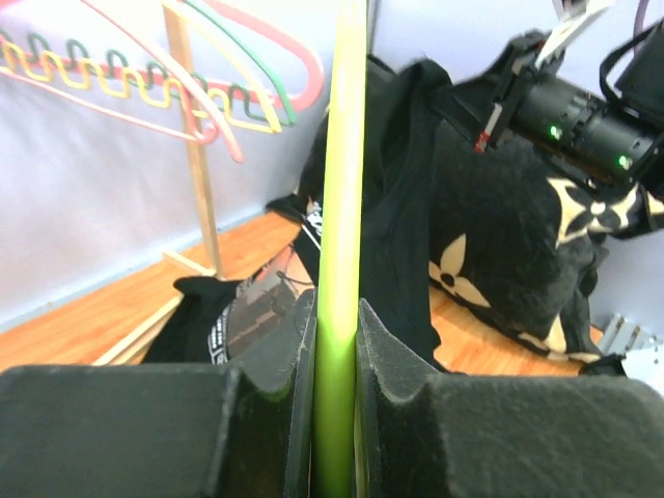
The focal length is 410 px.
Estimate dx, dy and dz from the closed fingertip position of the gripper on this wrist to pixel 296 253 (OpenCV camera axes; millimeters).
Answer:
(-43, -18, 276)

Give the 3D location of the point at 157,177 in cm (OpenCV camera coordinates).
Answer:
(-33.5, -13.9, 74.7)

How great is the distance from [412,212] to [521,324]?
0.37 metres

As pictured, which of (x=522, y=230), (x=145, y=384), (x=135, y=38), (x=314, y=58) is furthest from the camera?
(x=522, y=230)

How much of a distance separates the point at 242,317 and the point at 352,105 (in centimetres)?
36.7

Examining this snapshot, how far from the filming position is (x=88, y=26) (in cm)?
55.5

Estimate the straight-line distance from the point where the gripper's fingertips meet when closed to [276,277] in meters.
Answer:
0.29

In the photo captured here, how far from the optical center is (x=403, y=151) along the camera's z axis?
432 mm

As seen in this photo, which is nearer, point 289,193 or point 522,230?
point 522,230

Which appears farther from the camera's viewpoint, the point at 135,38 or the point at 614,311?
the point at 614,311

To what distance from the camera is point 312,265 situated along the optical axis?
0.42 m

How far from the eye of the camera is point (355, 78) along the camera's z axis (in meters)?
0.14

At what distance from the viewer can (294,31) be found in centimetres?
79.9

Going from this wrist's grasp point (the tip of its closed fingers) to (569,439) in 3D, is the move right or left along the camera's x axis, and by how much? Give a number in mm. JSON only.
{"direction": "right", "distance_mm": 18}

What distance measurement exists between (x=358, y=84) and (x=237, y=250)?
2.454ft

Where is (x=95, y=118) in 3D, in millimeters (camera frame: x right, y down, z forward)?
(-374, -207, 619)

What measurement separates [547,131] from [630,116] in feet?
0.20

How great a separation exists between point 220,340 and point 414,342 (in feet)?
0.74

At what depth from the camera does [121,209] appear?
72.4 cm

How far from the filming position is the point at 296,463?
0.07 metres

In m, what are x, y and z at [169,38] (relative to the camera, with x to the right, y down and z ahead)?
(-0.206, -0.261, 0.490)

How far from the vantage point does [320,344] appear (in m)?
0.11

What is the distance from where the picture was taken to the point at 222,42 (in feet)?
1.22

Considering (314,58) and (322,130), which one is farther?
(322,130)

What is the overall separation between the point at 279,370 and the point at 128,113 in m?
0.71

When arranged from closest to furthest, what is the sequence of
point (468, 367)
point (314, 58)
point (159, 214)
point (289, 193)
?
point (314, 58), point (468, 367), point (159, 214), point (289, 193)

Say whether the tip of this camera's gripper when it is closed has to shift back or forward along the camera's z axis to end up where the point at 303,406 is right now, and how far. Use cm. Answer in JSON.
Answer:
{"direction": "back", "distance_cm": 7.1}
